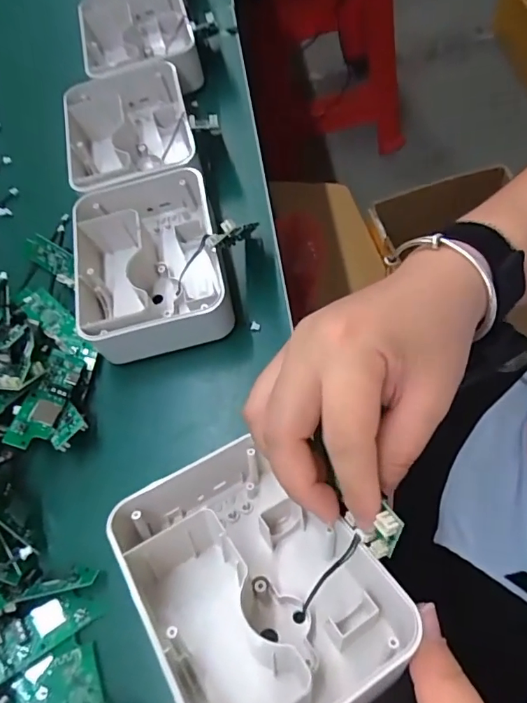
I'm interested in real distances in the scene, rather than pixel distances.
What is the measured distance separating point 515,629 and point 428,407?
0.594ft

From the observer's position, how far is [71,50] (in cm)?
45.0

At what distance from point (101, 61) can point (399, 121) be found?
98.9 centimetres

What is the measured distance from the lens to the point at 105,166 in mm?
440

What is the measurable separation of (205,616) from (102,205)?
0.292 m

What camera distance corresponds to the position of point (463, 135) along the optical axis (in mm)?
1278

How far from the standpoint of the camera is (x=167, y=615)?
240 millimetres

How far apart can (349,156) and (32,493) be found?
1.215 metres

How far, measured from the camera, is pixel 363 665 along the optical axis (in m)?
0.219

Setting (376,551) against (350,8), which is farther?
(350,8)

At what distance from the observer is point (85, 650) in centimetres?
27.2

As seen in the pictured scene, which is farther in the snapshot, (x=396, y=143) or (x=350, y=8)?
(x=396, y=143)

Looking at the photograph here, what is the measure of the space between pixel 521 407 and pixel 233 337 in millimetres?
226

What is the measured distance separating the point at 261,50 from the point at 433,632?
1.178 m

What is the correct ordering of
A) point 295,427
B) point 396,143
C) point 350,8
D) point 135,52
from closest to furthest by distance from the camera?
1. point 295,427
2. point 135,52
3. point 350,8
4. point 396,143

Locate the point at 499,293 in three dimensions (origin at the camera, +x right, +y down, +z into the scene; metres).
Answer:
(0.120, -0.029, 0.251)

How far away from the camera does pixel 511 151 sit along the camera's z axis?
1.285 metres

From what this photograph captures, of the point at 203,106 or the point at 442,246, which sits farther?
the point at 203,106

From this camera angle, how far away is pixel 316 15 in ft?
3.862

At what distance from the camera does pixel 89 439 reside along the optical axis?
33.5cm

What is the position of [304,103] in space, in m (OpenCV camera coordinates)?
(0.099, -0.600, 1.195)

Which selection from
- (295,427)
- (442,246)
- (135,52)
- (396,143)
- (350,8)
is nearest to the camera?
(295,427)

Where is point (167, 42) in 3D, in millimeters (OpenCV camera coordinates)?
(-94, -303, 485)
